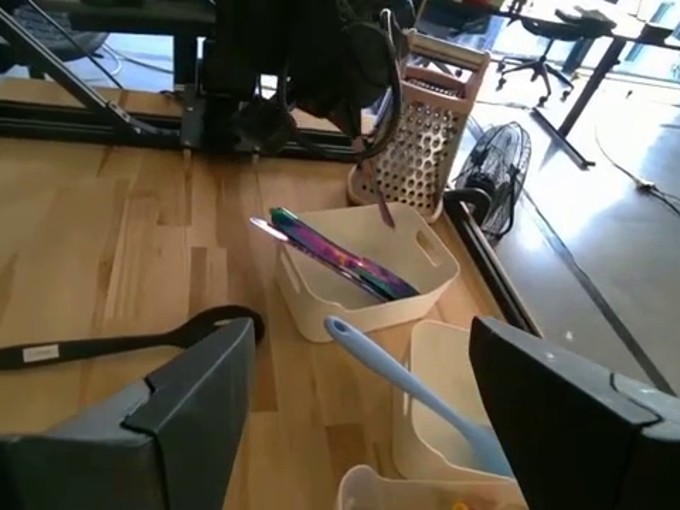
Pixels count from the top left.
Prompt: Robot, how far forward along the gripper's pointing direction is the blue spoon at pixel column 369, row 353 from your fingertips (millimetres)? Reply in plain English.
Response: The fingertips would draw level with the blue spoon at pixel column 369, row 353 after a forward move of 228 millimeters.

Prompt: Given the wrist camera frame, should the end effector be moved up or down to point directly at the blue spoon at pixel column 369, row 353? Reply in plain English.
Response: In the wrist camera image, pointing straight at the blue spoon at pixel column 369, row 353 requires the gripper to move down.

